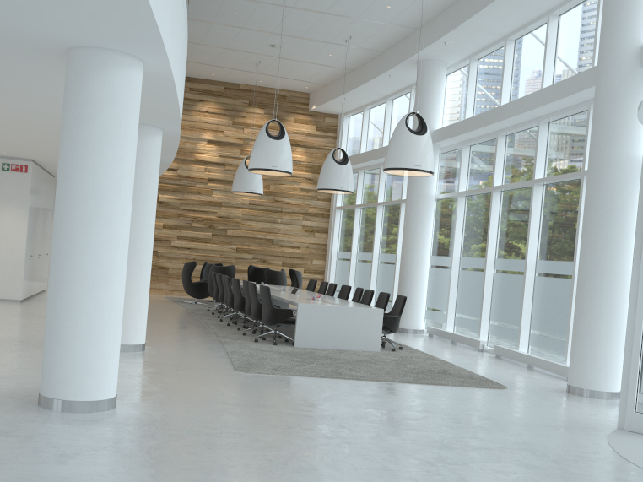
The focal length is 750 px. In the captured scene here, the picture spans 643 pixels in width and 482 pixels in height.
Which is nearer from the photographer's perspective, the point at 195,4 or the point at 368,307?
the point at 368,307

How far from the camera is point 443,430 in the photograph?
6929 mm

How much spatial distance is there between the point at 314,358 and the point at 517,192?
5543mm

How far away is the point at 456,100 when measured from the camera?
17.2 m

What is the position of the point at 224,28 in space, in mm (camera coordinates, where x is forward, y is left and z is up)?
(17747, 2295, 4991)

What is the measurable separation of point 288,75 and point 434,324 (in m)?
8.88

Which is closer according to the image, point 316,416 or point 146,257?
point 316,416

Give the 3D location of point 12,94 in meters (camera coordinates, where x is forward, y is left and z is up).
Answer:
(8.80, 3.65, 1.72)

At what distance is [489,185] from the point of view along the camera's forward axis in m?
15.3

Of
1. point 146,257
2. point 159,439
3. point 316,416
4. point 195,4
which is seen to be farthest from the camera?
point 195,4

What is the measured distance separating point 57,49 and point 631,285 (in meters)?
6.03

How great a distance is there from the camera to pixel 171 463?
5.03 meters

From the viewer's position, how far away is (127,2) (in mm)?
5109

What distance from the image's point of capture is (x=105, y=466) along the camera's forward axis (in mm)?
4840

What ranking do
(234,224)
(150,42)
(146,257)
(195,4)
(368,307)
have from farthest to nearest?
(234,224) > (195,4) > (368,307) > (146,257) > (150,42)

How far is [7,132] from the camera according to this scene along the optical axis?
12163 millimetres

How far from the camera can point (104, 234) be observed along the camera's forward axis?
6.35m

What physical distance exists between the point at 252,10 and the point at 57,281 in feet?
37.2

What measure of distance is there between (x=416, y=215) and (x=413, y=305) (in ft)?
6.58

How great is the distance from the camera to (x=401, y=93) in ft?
66.1

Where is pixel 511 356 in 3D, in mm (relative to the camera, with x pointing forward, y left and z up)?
(12920, -3276, -1994)

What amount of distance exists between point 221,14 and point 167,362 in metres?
9.81

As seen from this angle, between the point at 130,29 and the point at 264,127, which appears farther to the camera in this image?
the point at 264,127
